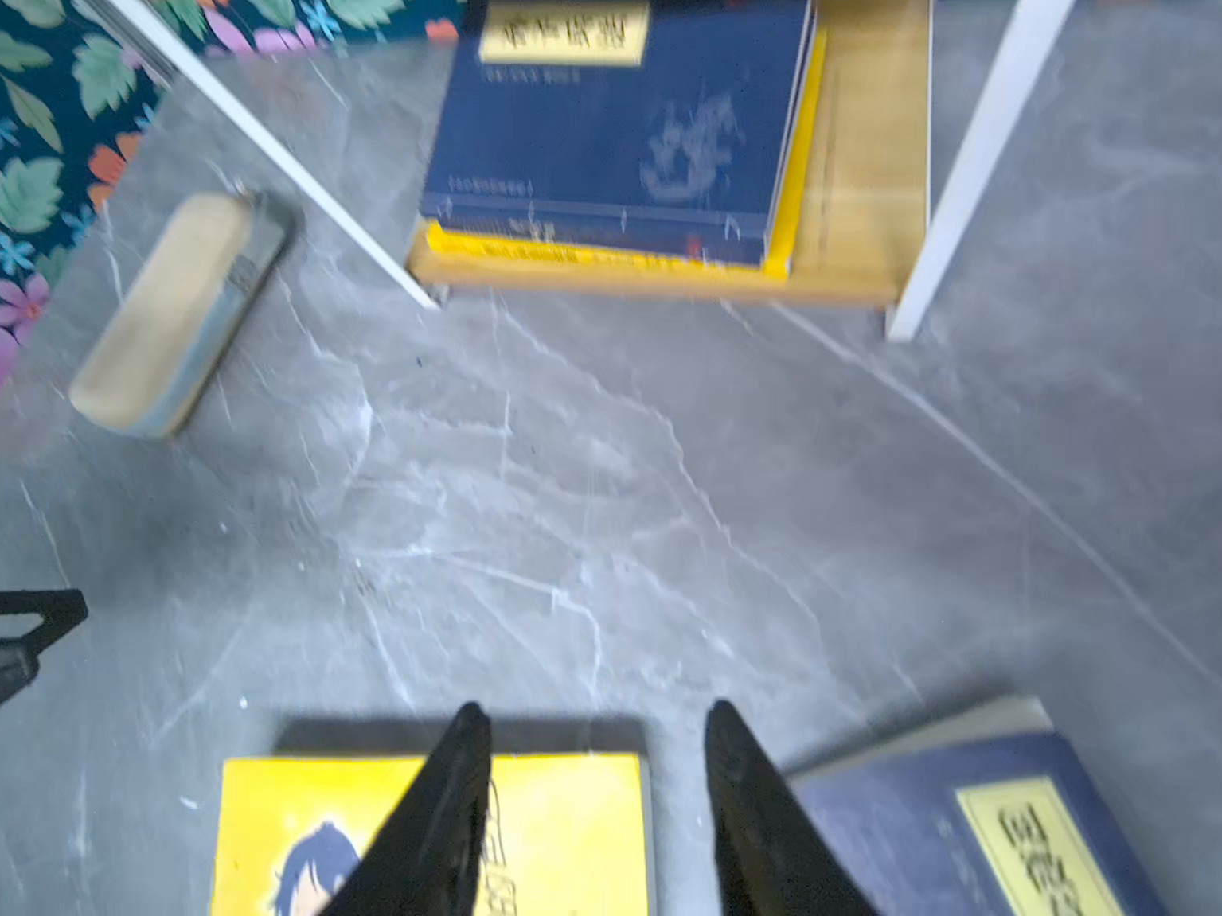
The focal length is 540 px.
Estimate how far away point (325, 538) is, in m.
0.329
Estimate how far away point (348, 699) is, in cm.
29.2
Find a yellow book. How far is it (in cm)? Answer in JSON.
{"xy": [303, 811], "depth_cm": 25.6}
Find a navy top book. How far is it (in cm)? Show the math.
Location: (616, 125)
Edges: (449, 87), (792, 126)
Apparent span = √((792 − 449)² + (126 − 87)²) = 345 px
Actual span ≈ 18.3 cm
Distance from the camera = focal length × actual span ÷ apparent span = 540 × 18.3 ÷ 345 = 28.6 cm
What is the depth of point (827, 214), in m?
0.273
